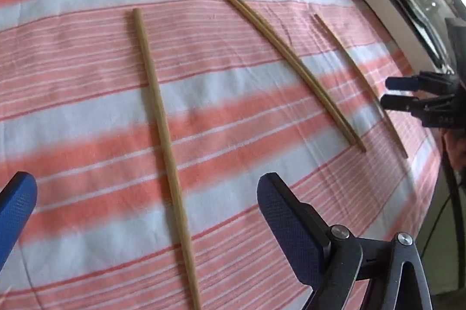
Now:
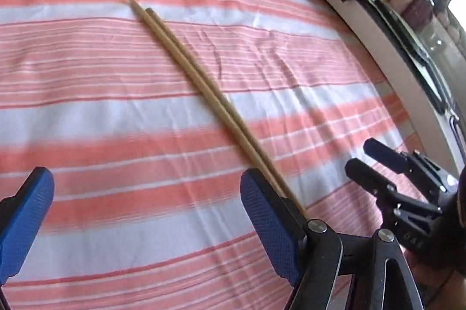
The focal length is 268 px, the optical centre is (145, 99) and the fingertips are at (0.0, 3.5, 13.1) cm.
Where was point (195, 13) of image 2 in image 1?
out of view
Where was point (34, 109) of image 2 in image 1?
[181, 81]
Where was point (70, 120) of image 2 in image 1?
[213, 89]
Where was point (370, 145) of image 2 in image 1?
[392, 80]
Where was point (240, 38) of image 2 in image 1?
[293, 12]
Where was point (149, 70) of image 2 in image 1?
[249, 42]
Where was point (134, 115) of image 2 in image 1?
[252, 79]
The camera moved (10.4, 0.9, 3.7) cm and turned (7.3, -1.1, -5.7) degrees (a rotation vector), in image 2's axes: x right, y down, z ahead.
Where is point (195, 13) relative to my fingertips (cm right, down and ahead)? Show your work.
Same point in image 1: out of view, so can't triangulate
Depth: about 26.6 cm
Right of the camera: about 5.3 cm
Down from the camera: about -8.9 cm
From the fingertips = (right, down, depth) - fingertips = (5.3, -8.9, 26.6) - (0.0, 3.5, 13.1) = (5.3, -12.4, 13.5) cm
Between the fingers? no
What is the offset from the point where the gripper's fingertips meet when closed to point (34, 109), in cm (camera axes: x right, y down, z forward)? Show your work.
Same point in image 1: (181, 81)
Lens distortion: small
With the camera's turn undone = (181, 81) rotated by (-7.3, 1.1, 5.7) degrees = (186, 119)
Shift in x = 186 - 34 = 152 px
Pixels from centre = 186 - 145 = 41 px
Depth = (focal length * move right - pixels from centre * move ahead) / shift = (268 * 10.4 - 41 * 3.7) / 152 = (2787.2 - 151.7) / 152 = 2635.5 / 152 = 17.3 cm
Right of the camera: about -7.6 cm
Down from the camera: about 0.7 cm
From the fingertips = (right, down, depth) - fingertips = (-7.6, 0.7, 17.3) - (0.0, 3.5, 13.1) = (-7.6, -2.8, 4.2) cm
Between the fingers? no
